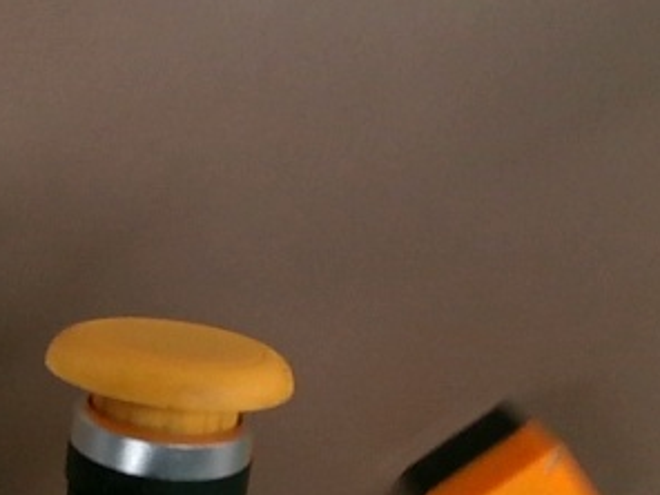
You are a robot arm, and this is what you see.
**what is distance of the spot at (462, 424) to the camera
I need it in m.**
0.497 m

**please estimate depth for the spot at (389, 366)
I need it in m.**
0.479 m

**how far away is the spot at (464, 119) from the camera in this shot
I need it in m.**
0.458 m

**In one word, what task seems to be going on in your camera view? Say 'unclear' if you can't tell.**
Unclear

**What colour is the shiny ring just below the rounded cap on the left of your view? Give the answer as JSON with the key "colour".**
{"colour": "silver"}

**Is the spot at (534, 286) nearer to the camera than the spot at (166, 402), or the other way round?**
The spot at (166, 402)

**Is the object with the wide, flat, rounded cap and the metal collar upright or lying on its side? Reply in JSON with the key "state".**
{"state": "upright"}

